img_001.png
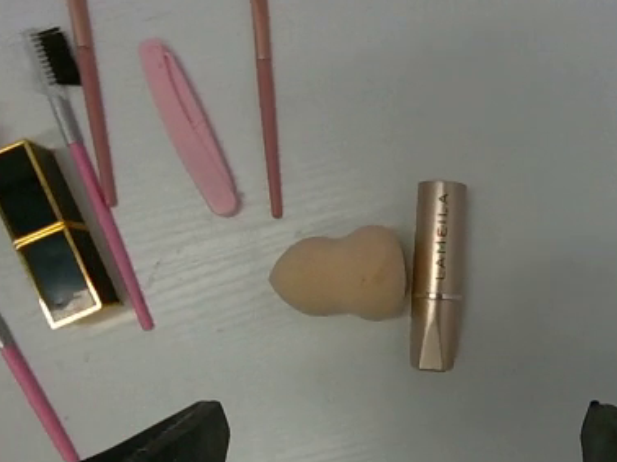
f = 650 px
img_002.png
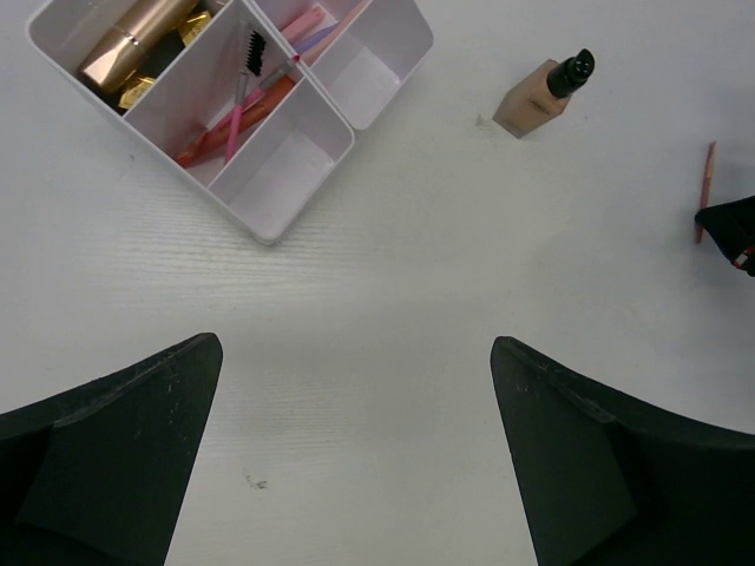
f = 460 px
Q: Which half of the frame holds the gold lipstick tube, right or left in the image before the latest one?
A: right
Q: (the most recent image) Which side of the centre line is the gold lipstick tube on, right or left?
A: left
